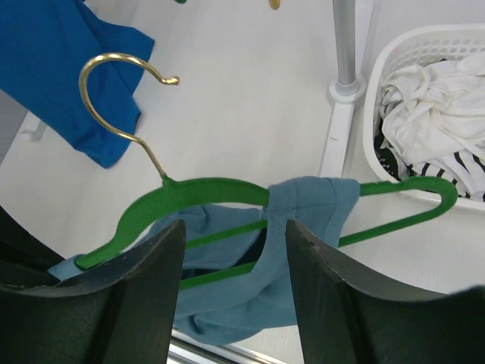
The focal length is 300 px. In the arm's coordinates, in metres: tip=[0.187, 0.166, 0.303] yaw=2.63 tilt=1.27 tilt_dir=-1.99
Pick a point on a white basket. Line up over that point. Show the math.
White basket: at (423, 45)
Where the gripper would land: (269, 254)
Error right in the image: about 0.202 m
Error up in the image: about 0.289 m
Image right, in the arm's axes = (cos(yaw), sin(yaw)) = (cos(2.63), sin(2.63)) = (-0.872, 0.490)
Image up, in the arm's axes = (-sin(yaw), cos(yaw)) = (-0.490, -0.872)
Move = error right * image right + error up * image up = 0.202 * (-0.872, 0.490) + 0.289 * (-0.490, -0.872) = (-0.318, -0.153) m
Target = tip + move = (0.187, 0.166) + (-0.318, -0.153) = (-0.131, 0.013) m
Distance to move = sqrt((-0.318)^2 + (-0.153)^2) = 0.353 m
Already lined up (within 0.02 m)? 0.353 >= 0.02, so no
